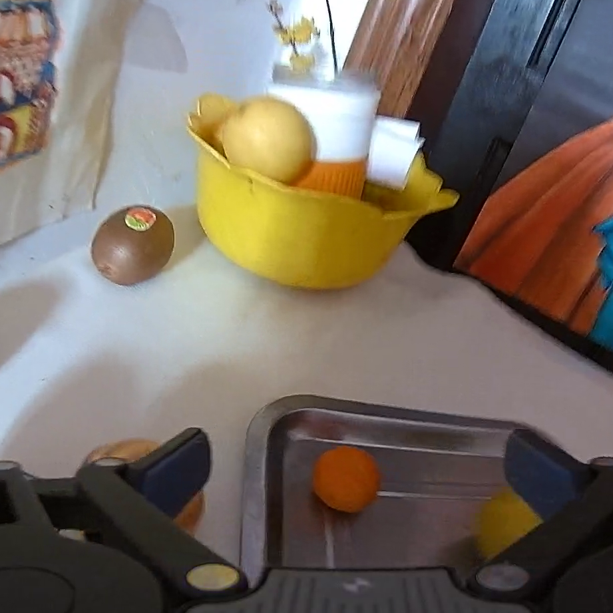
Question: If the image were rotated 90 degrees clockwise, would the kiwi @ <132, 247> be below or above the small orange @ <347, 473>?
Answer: above

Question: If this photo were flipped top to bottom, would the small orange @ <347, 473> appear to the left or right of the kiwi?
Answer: right

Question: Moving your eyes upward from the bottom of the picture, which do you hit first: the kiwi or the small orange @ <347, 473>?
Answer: the small orange

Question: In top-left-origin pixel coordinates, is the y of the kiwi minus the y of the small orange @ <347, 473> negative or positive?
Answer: negative

